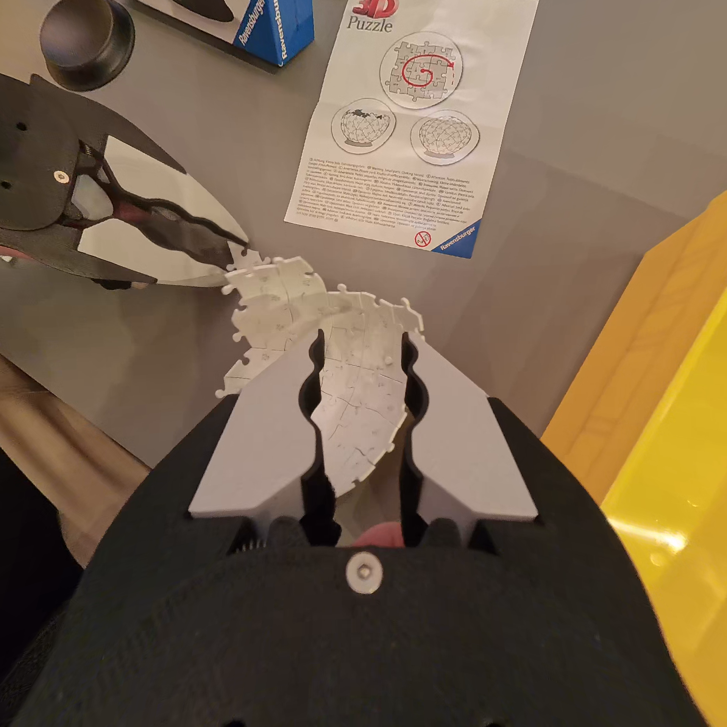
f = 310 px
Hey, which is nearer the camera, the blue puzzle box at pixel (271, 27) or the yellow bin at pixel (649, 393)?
I'd say the yellow bin.
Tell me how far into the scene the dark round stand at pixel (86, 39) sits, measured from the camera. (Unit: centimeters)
Roughly 26.6 centimeters.
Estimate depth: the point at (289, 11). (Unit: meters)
The point at (289, 11) sits about 0.222 meters away.
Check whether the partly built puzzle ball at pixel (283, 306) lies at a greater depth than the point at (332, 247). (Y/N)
N.
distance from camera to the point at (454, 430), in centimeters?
The depth is 8.2 centimeters.
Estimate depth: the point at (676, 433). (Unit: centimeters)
It's about 19.7 centimeters away.
